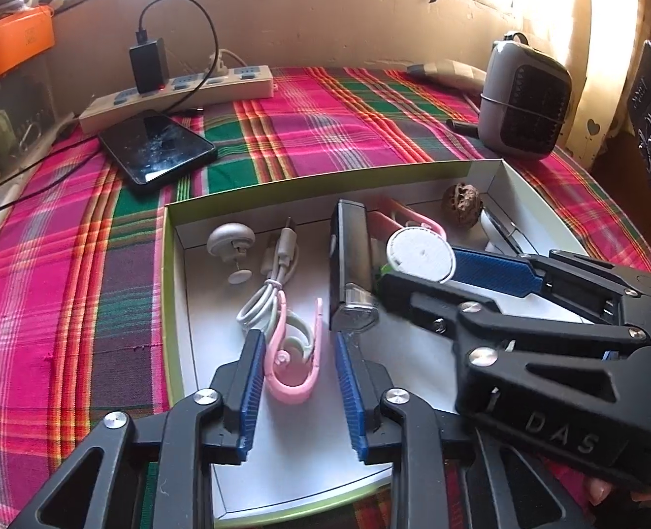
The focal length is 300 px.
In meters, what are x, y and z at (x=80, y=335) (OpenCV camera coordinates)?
(-0.132, 0.040, 0.122)

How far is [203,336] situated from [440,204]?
0.180m

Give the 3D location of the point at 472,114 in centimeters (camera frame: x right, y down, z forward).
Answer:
(21.7, -21.3, 36.3)

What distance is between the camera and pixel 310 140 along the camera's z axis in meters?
0.254

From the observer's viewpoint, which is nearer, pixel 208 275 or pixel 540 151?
pixel 208 275

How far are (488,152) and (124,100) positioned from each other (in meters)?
0.429

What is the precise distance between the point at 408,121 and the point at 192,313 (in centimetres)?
29.2

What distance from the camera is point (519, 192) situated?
0.632 feet

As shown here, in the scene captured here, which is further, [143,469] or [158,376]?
[158,376]

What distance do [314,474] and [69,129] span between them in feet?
1.606

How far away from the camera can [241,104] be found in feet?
0.989

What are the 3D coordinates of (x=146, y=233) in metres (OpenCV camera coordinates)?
(-0.115, -0.020, 0.171)

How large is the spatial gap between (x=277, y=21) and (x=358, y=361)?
0.514 meters

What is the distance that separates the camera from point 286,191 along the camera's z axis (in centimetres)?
15.9

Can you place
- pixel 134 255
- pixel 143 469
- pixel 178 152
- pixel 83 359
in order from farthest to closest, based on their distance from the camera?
pixel 178 152 > pixel 134 255 > pixel 83 359 > pixel 143 469

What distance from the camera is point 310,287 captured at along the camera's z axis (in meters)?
0.156

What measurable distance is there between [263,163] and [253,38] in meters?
0.336

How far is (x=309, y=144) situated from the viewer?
251 millimetres

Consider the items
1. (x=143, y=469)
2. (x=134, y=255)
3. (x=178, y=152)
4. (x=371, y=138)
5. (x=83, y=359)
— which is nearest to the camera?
(x=143, y=469)

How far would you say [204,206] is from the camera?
0.145 metres

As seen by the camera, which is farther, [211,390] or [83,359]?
[83,359]

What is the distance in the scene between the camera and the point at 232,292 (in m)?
0.148

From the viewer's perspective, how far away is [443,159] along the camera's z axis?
0.260 meters
